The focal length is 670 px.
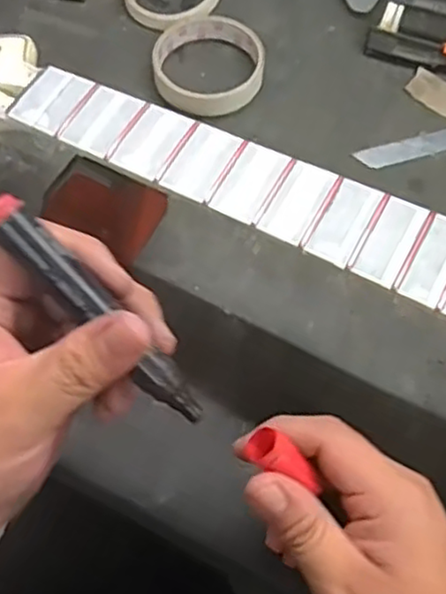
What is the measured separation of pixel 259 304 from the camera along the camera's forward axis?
0.44 meters

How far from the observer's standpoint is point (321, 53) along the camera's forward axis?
1.777 ft

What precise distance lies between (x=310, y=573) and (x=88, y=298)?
0.505 feet

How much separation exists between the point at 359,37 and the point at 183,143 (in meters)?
0.26

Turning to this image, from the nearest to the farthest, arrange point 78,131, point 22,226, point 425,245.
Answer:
point 22,226 → point 425,245 → point 78,131

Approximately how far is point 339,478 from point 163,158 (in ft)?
0.60

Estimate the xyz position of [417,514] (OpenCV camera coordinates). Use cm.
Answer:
(8.4, 9.5, 29.4)

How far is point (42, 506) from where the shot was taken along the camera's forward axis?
1.833 ft

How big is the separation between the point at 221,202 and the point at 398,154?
0.662 feet

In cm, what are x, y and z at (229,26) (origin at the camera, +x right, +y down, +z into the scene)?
(0.4, -21.0, 54.1)

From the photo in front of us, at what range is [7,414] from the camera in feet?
0.80

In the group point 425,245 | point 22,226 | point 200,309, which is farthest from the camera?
point 200,309

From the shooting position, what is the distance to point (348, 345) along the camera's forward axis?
43.4 centimetres

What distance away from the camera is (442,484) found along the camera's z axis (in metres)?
0.41

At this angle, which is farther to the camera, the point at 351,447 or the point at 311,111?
the point at 311,111

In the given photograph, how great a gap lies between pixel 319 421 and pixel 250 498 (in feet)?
0.16

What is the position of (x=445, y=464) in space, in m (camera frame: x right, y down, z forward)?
(0.132, 0.101, 0.407)

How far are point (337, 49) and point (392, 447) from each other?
0.31 metres

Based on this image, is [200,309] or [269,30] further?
[269,30]

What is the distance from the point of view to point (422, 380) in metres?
0.42

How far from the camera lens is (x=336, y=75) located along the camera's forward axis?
53.4 cm

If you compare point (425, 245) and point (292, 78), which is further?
point (292, 78)

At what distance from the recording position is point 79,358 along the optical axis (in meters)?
0.25
